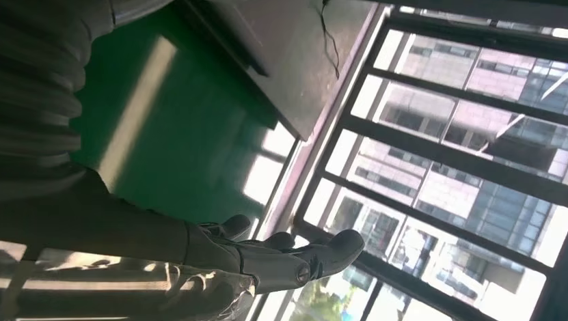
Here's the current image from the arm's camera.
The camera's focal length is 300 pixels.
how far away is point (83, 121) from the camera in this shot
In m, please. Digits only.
0.292
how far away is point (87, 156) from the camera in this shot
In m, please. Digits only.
0.308
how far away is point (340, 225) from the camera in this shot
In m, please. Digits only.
2.396
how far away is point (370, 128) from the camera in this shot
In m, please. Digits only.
2.448
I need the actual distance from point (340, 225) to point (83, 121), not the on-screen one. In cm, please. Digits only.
227.7
